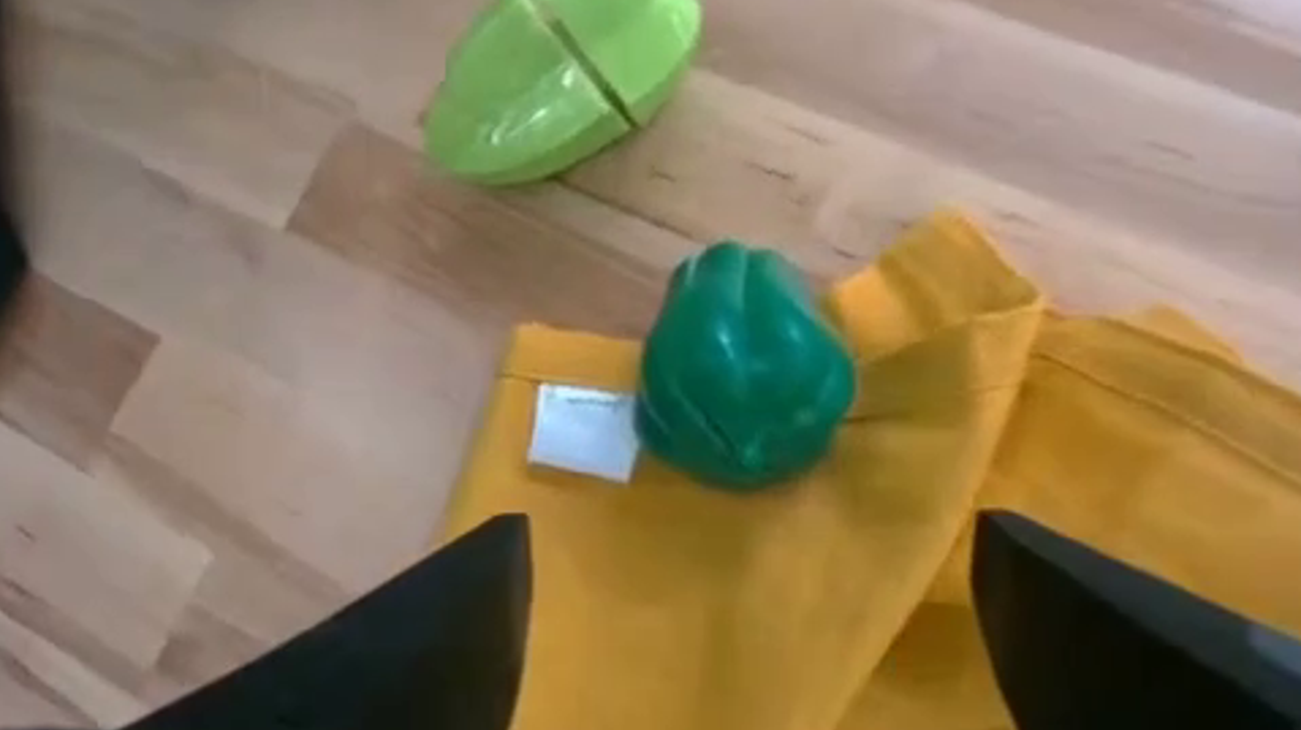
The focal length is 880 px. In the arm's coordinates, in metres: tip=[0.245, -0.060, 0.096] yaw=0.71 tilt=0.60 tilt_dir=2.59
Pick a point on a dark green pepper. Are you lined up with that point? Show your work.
Dark green pepper: pixel (750, 367)
Going straight down, the gripper lands at: (807, 563)
Error right in the picture ≈ -0.009 m
Error up in the picture ≈ 0.040 m
Picture right, in the arm's axes = (cos(yaw), sin(yaw)) = (cos(0.71), sin(0.71)) = (0.758, 0.652)
Picture up, in the arm's axes = (-sin(yaw), cos(yaw)) = (-0.652, 0.758)
Move = error right * picture right + error up * picture up = -0.009 * (0.758, 0.652) + 0.040 * (-0.652, 0.758) = (-0.033, 0.024) m
Target = tip + move = (0.245, -0.060) + (-0.033, 0.024) = (0.212, -0.036) m
Length of the move = sqrt((-0.033)^2 + 0.024^2) = 0.041 m
Lined up (within 0.02 m)? 0.041 >= 0.02, so no
